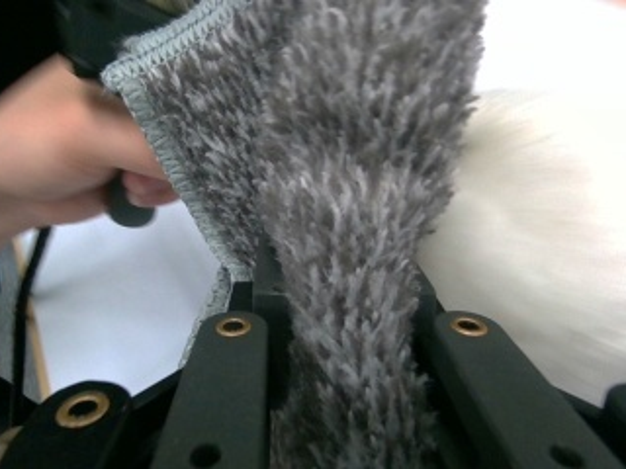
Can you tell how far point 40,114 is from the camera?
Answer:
15.6 cm
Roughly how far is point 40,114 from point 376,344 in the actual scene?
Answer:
15.6 cm
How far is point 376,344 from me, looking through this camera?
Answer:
7.3 cm
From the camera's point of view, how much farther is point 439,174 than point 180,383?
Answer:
2.3 cm
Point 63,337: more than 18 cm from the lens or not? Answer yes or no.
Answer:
yes
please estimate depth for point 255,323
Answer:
7.5 cm
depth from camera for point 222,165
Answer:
10.6 cm
